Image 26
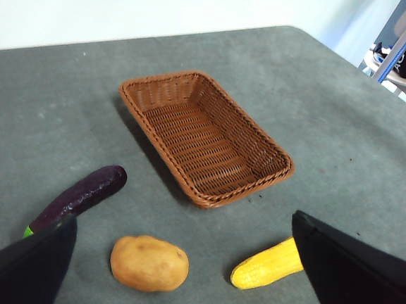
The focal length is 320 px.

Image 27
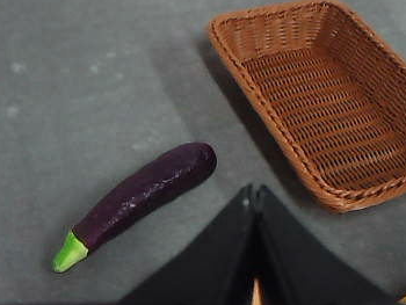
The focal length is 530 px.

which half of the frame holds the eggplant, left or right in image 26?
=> left
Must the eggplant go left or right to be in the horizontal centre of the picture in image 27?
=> right
